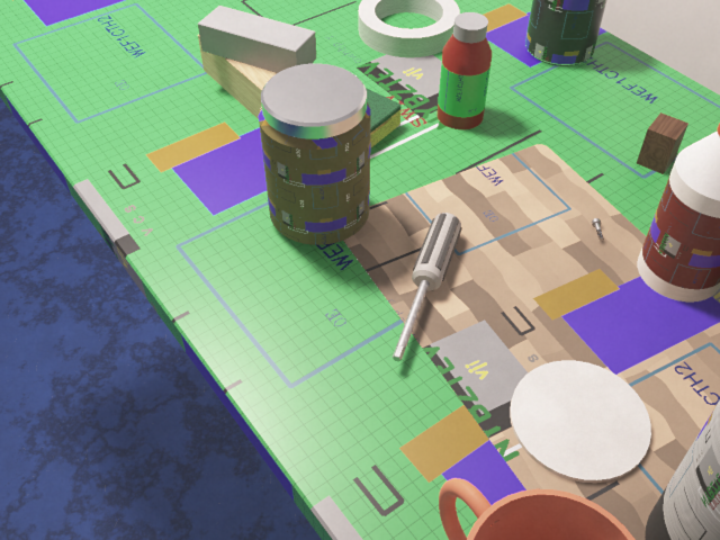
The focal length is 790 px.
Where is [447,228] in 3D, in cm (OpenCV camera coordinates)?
(7.1, -3.3, 63.7)

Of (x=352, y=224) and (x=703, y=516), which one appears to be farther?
(x=352, y=224)

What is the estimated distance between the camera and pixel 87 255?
74.21 inches

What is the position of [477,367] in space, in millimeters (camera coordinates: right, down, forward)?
(86, 71, 575)

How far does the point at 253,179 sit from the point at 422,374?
0.256m

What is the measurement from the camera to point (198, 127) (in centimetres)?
76.5

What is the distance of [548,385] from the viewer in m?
0.560

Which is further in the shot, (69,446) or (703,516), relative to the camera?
(69,446)

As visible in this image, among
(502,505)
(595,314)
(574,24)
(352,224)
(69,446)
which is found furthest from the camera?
(69,446)

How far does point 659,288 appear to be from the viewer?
0.619 metres

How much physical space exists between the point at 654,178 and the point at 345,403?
36.6cm

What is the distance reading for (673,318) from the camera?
606mm

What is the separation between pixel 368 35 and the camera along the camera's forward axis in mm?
853

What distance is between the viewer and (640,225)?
2.214ft

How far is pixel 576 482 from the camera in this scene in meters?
0.514

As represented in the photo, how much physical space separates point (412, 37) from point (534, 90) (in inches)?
5.51

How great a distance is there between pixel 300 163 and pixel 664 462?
32.8cm
